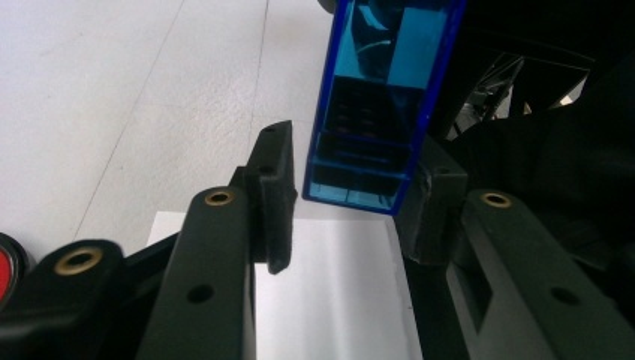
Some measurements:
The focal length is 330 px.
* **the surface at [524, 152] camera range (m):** 0.302
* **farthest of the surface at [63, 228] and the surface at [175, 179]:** surface at [175, 179]
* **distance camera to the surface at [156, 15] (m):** 0.334
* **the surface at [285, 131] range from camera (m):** 0.106
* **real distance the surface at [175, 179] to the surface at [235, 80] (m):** 0.119
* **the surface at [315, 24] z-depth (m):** 0.383
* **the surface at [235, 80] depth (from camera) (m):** 0.295
